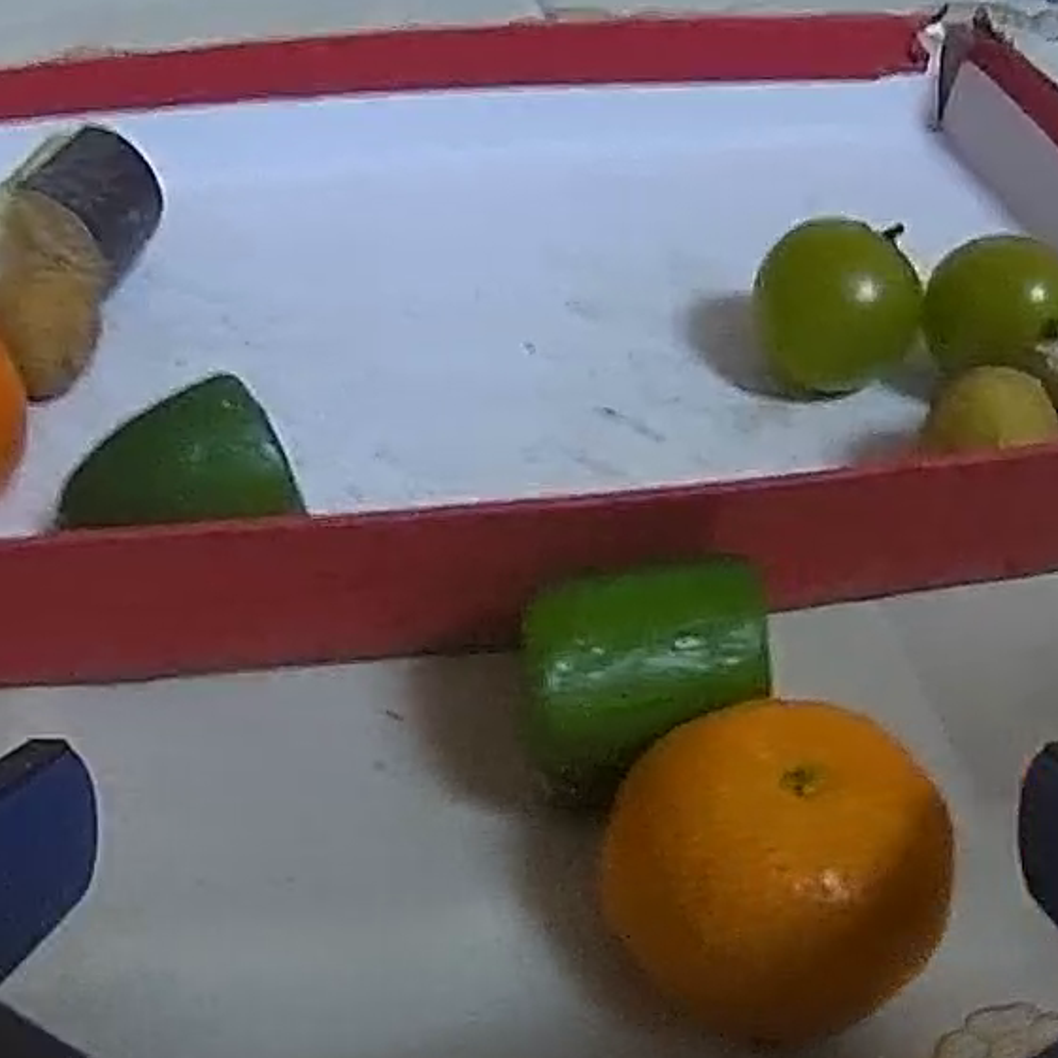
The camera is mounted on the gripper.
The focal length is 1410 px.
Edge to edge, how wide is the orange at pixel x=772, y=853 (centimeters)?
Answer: 4.0
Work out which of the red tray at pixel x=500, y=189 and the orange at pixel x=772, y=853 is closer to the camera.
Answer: orange
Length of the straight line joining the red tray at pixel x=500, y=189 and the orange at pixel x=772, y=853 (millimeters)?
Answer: 227
